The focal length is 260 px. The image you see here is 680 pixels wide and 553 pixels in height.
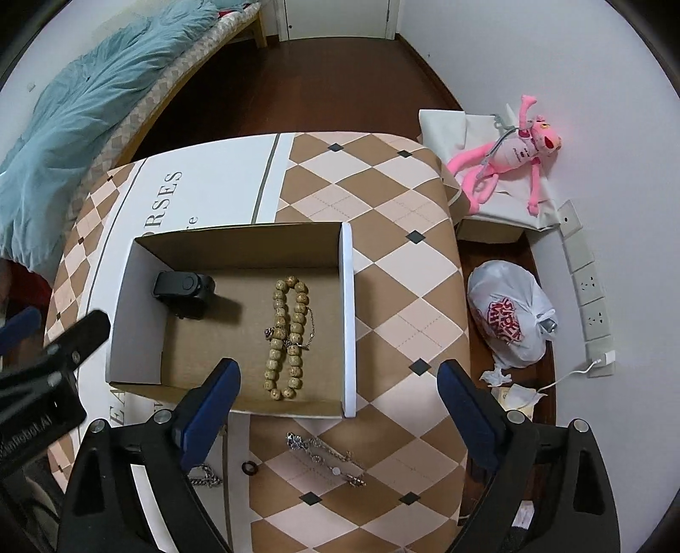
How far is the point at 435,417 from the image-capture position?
0.19m

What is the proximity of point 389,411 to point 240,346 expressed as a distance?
135mm

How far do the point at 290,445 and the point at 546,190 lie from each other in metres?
0.80

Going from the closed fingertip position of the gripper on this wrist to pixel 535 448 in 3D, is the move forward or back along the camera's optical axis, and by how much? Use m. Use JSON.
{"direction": "back", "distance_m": 0.082}

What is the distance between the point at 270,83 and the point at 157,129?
67.3 cm

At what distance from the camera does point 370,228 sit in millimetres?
246

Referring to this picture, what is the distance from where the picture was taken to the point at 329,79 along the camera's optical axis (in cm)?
107.6

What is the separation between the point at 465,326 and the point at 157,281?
0.881 feet

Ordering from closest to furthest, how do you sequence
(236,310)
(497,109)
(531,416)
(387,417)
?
(387,417)
(236,310)
(531,416)
(497,109)

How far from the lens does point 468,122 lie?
63.6 cm

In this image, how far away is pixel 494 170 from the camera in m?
0.59

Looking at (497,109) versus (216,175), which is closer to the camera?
(216,175)

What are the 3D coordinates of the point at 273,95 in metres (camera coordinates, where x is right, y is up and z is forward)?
(-0.326, 0.981, 1.026)

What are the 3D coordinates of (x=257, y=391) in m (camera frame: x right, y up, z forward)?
(-0.066, -0.084, 0.196)

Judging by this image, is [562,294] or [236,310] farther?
[562,294]

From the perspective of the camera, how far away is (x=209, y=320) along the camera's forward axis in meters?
0.21

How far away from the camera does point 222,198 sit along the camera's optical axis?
26.0 cm

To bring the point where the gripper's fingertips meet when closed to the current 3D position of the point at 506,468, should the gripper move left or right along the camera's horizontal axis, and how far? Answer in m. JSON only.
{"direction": "right", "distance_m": 0.041}

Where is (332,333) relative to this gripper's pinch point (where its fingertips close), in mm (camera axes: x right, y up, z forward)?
(-5, 1, 83)

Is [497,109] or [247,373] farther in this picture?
[497,109]

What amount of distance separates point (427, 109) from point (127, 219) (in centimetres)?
129.5

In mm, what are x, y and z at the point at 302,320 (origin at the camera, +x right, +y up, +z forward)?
(-29, -25, 211)

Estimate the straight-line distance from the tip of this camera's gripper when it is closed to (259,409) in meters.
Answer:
0.06

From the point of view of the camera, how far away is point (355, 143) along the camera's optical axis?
0.29 metres

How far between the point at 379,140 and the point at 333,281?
0.652 ft

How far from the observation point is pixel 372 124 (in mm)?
937

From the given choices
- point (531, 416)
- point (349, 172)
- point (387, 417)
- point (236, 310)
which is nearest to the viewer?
point (387, 417)
